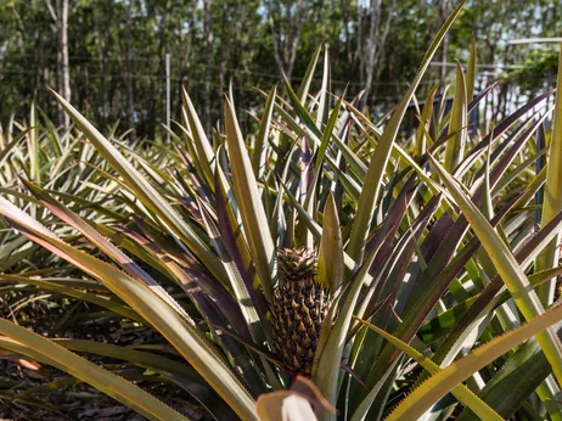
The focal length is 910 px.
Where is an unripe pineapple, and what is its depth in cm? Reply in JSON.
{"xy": [298, 309], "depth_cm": 132.7}
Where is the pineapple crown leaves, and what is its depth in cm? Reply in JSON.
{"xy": [297, 263], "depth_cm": 132.4}
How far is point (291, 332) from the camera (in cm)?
133.3
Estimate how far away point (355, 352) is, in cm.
136.6
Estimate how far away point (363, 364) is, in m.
1.375
